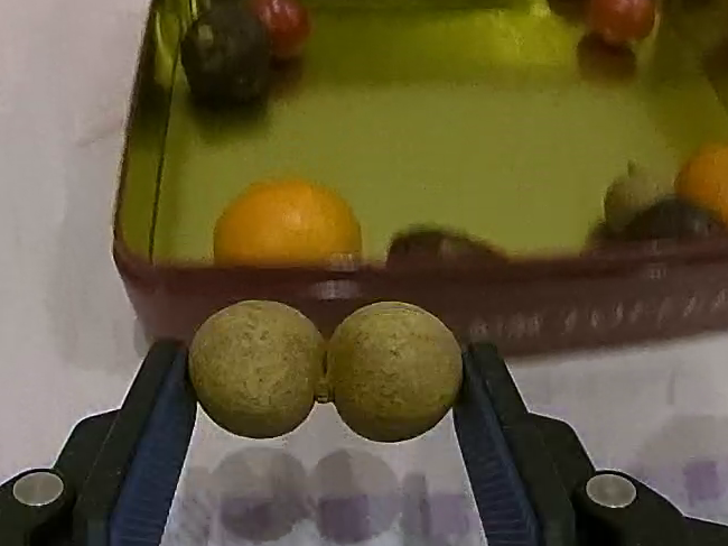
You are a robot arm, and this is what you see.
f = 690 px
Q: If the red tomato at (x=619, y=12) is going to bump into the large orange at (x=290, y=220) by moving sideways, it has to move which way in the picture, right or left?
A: Left
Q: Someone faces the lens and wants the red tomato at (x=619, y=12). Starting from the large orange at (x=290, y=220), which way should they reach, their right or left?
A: Left
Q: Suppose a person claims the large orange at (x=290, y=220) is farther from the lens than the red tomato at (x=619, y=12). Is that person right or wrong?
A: Wrong
